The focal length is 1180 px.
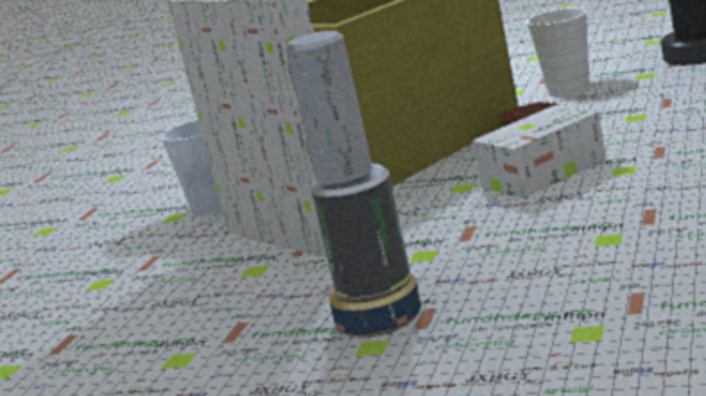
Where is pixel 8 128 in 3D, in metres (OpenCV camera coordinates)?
(-0.667, -0.137, 2.318)

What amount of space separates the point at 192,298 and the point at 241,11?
31.2cm

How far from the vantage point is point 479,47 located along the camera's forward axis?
5.167 ft

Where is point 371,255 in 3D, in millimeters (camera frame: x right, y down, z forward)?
(17, 52, 1077)

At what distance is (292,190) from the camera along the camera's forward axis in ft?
4.300

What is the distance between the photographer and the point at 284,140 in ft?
4.220

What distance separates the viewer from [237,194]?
1.407m

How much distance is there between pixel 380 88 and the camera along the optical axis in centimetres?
145.7

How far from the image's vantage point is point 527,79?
1.828 metres

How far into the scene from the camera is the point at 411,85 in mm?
1493

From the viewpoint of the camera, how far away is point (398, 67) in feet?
4.839

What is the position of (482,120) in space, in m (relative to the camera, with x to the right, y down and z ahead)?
(0.177, -0.105, 1.594)

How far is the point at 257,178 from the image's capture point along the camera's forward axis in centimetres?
135.9
